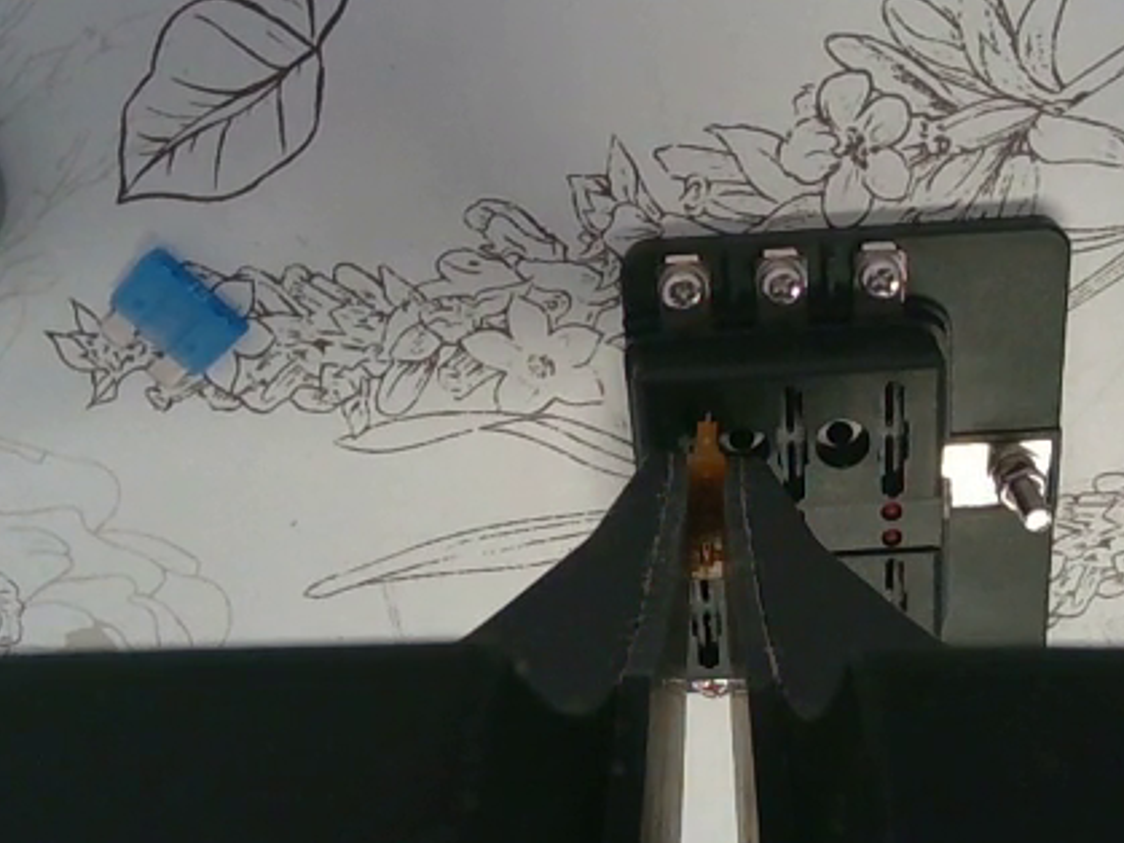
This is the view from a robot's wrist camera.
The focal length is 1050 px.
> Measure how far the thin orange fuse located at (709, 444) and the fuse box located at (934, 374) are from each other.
35 millimeters
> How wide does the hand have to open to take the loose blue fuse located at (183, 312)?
20 millimeters
